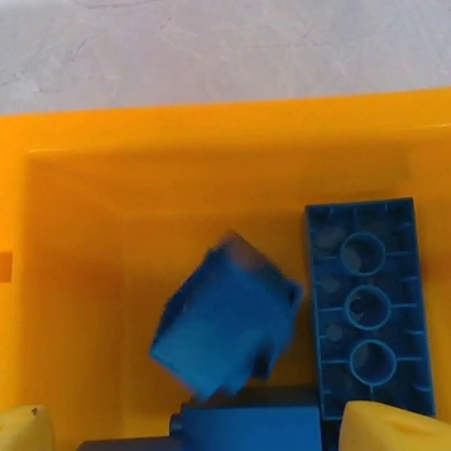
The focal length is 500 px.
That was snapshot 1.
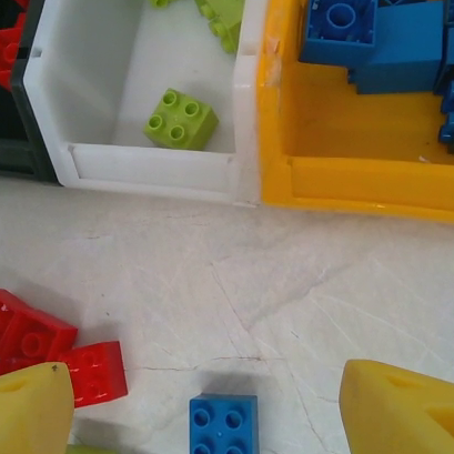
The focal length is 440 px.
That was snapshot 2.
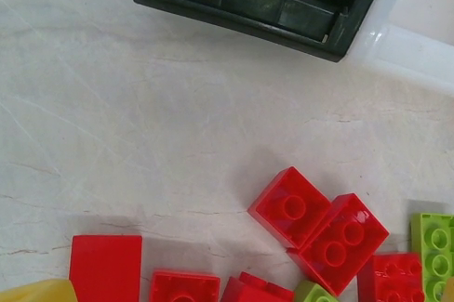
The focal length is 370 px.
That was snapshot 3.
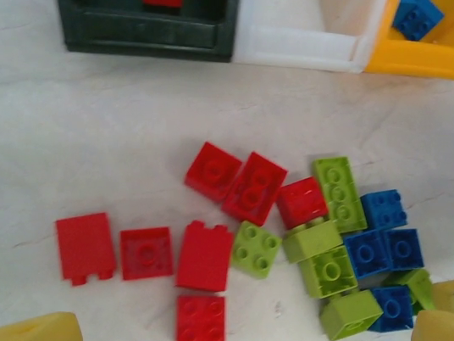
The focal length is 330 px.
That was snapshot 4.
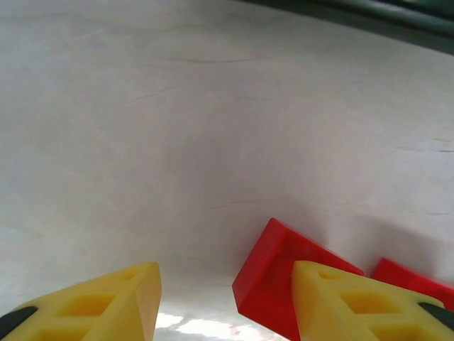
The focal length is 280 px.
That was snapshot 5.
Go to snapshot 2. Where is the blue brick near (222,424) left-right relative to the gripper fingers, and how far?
Right: 0.010 m.
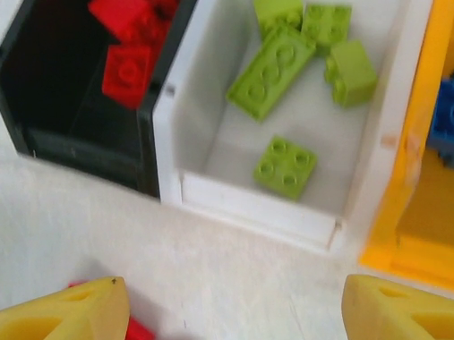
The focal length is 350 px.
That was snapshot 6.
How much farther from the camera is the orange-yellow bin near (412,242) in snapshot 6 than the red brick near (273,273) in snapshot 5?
0.084 m.
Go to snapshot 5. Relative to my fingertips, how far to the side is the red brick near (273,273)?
Right: 0.015 m.
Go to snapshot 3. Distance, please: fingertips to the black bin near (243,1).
0.154 m.
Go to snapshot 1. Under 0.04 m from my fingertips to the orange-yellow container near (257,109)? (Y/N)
N.
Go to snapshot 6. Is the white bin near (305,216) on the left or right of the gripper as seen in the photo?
Right.
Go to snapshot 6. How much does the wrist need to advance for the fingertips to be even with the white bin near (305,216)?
0.090 m.
